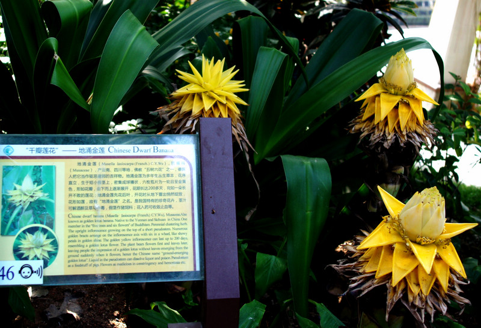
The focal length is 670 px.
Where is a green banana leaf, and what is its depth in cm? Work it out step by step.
Pixel: (333, 94)
Edges: (256, 146), (418, 38)
Size in pixels = √((418 - 256)² + (146 - 38)²) = 195 px
Actual size ≈ 40.1 cm
Distance = focal length × actual size / size in pixels = 670 × 40.1 / 195 = 137.8 cm
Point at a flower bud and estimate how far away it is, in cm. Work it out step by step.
Pixel: (424, 216)
Edges: (416, 242), (433, 187)
Size in pixels = √((433 - 416)² + (242 - 187)²) = 58 px
Actual size ≈ 8.8 cm
Distance = focal length × actual size / size in pixels = 670 × 8.8 / 58 = 101.7 cm
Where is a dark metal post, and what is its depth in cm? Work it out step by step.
Pixel: (219, 224)
Edges: (216, 118), (225, 327)
Size in pixels = √((225 - 216)² + (327 - 118)²) = 209 px
Actual size ≈ 30.4 cm
Distance = focal length × actual size / size in pixels = 670 × 30.4 / 209 = 97.5 cm
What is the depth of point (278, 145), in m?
1.47
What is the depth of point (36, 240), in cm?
95.7
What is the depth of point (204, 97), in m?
1.23
